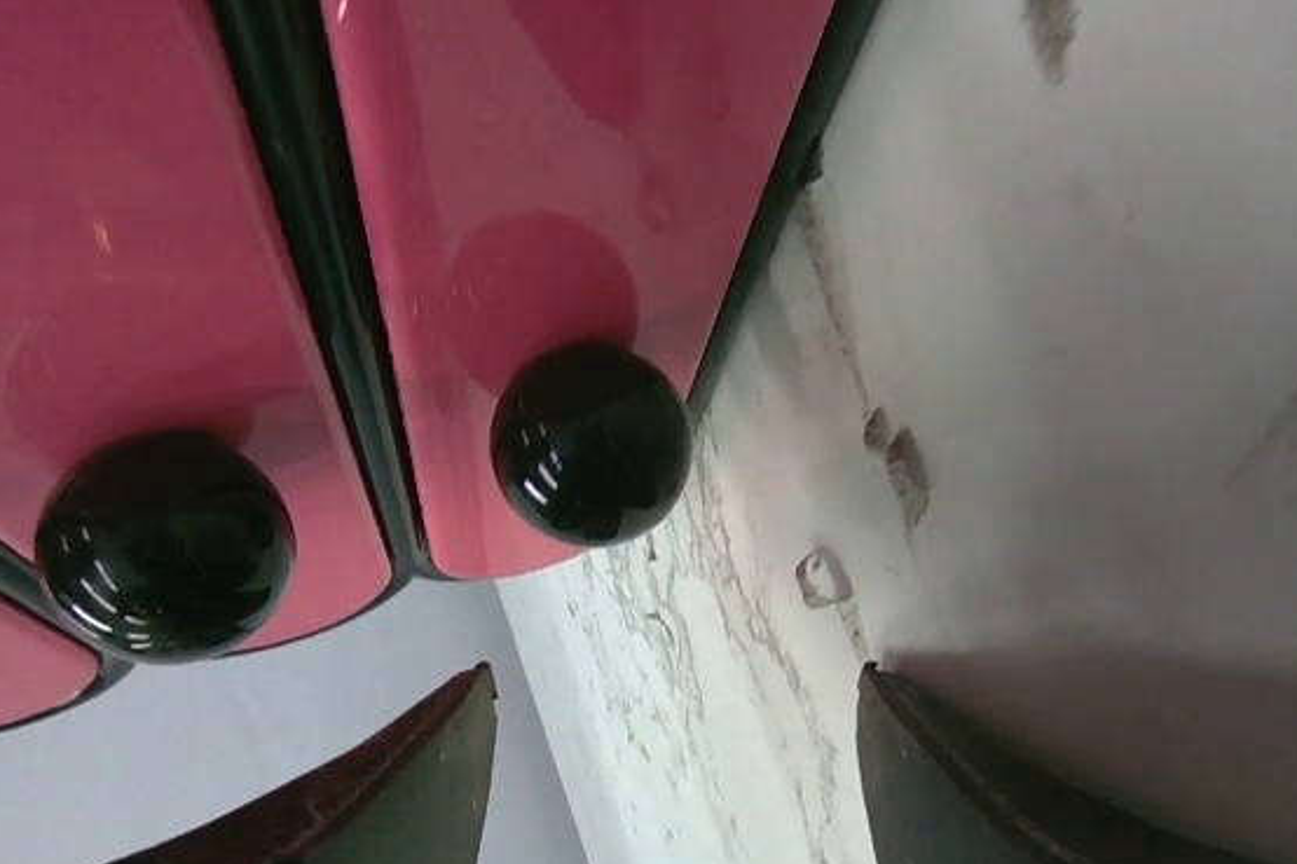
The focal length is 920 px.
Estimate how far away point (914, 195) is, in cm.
10.5
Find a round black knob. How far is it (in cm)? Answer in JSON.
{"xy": [165, 535], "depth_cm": 11.4}
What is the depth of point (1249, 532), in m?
0.08
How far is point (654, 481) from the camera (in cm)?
13.3
